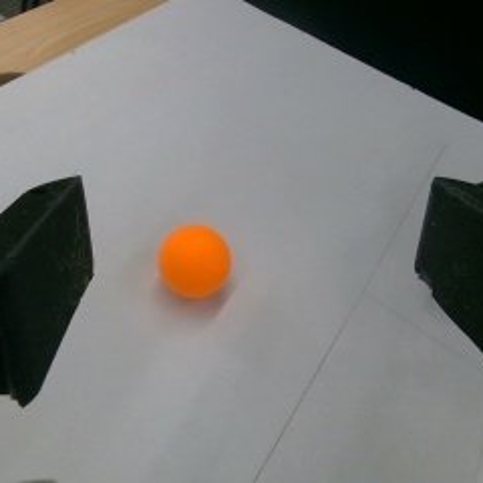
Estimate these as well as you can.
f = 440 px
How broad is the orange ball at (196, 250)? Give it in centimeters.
About 3.7 cm.
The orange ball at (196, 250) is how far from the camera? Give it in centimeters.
About 22.7 cm.
